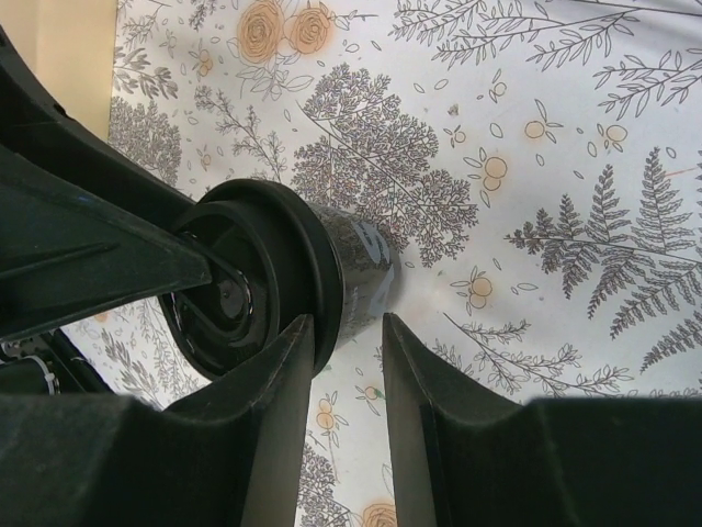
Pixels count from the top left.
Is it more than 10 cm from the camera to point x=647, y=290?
yep

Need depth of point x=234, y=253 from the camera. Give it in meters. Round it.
It's about 0.16 m away.

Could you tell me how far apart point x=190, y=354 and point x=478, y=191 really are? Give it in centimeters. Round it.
Roughly 16 cm.

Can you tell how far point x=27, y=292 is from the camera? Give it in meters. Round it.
Roughly 0.15 m from the viewpoint.

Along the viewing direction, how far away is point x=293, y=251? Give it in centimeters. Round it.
Approximately 15 cm.

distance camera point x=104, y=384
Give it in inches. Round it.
It's roughly 16 in from the lens.

